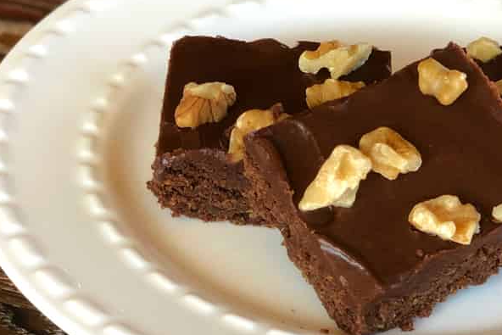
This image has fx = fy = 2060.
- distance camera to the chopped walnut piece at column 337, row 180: 17 inches
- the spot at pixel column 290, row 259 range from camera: 17 inches
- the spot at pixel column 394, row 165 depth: 17 inches
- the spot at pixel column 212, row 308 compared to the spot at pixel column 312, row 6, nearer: the spot at pixel column 212, row 308
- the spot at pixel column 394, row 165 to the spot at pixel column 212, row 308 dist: 2 inches
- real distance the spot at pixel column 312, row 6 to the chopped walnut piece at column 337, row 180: 4 inches
